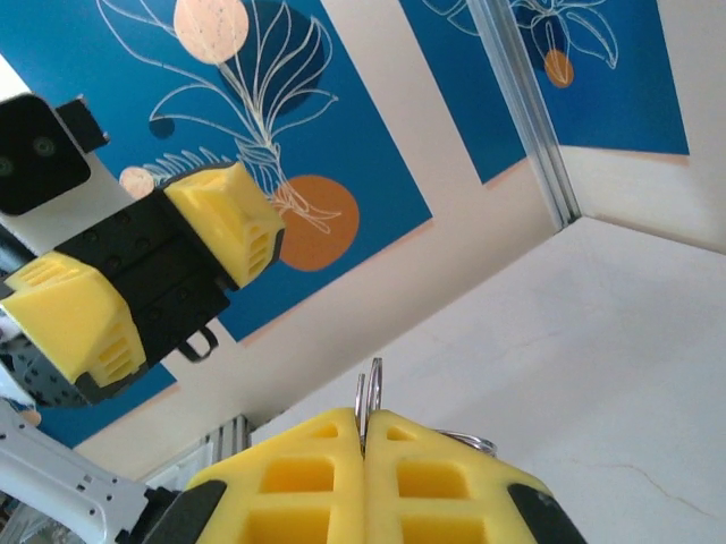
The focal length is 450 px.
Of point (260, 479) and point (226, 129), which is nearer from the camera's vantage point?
point (260, 479)

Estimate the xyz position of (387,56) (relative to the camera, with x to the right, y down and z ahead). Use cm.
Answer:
(4.2, -34.0, 69.7)

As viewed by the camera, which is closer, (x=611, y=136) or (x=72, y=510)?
(x=72, y=510)

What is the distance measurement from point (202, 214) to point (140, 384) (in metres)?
0.685

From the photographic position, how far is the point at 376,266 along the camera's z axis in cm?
79.8

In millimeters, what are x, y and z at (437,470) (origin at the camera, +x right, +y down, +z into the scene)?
(12, 32, 71)

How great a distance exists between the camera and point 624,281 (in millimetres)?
613

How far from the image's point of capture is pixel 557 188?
818mm

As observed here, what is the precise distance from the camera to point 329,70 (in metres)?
0.684

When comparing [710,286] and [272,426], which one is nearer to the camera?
[710,286]

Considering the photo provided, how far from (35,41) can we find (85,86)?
7.4 cm

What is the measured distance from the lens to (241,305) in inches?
29.85

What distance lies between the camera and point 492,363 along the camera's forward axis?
2.013 feet

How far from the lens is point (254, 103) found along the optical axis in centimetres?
67.3

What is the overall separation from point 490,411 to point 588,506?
15.7cm

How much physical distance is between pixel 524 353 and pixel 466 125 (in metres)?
0.397

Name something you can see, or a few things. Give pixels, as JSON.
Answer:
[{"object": "keyring", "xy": [370, 389]}]

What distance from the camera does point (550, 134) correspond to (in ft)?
2.530
